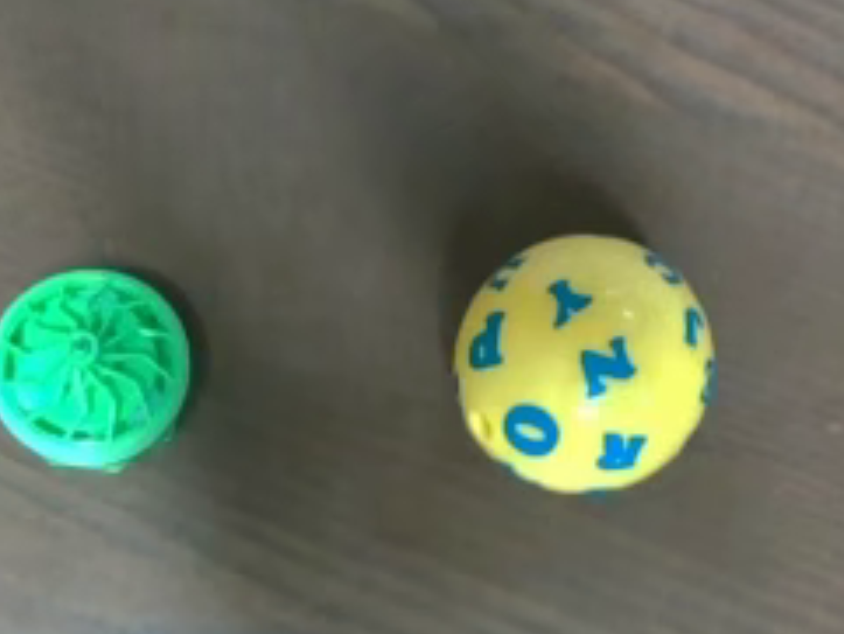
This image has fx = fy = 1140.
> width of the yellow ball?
Approx. 6.1 centimeters.
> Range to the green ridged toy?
Approx. 28.9 centimeters.
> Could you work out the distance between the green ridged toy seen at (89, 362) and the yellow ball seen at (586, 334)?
Approx. 12.3 centimeters.
